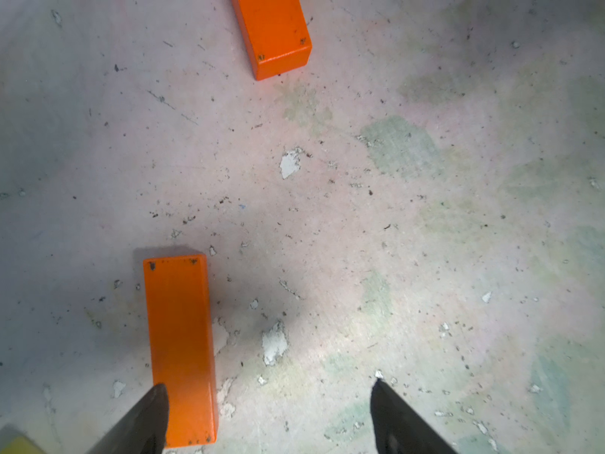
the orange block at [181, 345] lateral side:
left
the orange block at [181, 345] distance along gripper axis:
2.2cm
